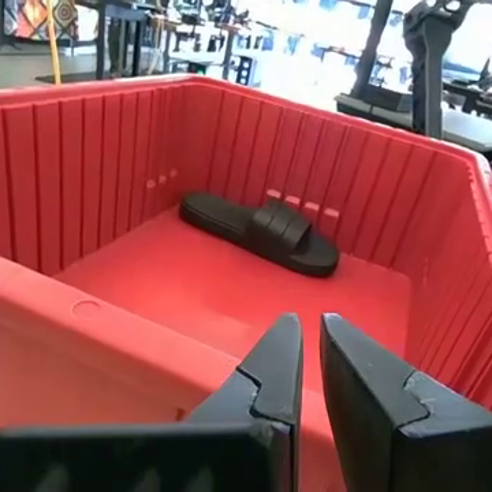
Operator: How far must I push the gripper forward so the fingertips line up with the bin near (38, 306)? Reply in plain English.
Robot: Along where the gripper points, the separation between its tips and the bin near (38, 306) is 3.6 cm.
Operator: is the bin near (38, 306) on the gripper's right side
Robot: no
